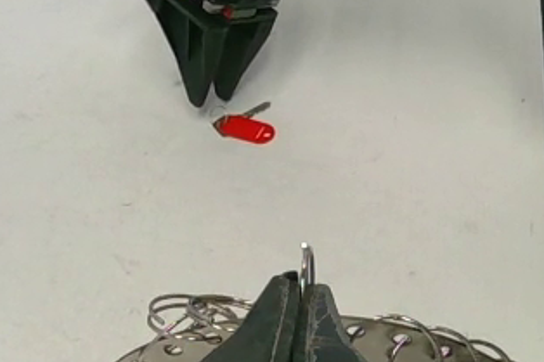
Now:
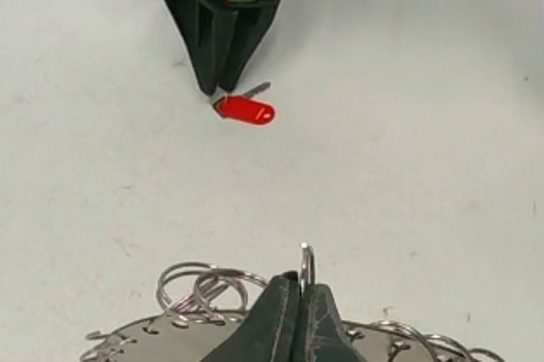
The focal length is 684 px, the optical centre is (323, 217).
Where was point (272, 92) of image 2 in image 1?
[272, 112]
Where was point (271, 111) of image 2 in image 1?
[270, 130]
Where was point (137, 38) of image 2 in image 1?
[139, 57]
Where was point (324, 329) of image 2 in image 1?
on the gripper
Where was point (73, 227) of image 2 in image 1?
[73, 244]
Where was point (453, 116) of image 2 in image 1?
[451, 137]
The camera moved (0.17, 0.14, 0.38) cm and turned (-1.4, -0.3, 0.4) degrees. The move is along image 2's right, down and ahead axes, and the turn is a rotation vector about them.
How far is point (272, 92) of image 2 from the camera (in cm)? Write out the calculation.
Same point in image 1: (272, 112)
Lens distortion: small
Without the rotation = (272, 112) rotated by (1.4, 0.3, -0.4) degrees = (275, 95)
Disparity in x = 275 - 272 = 3 px, too small to triangulate
Estimated depth: about 56.1 cm
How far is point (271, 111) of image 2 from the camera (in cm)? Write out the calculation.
Same point in image 1: (270, 130)
Lens distortion: small
Without the rotation = (270, 130) rotated by (1.4, 0.3, -0.4) degrees = (273, 113)
Disparity in x = 273 - 271 = 2 px, too small to triangulate
Estimated depth: about 54.4 cm
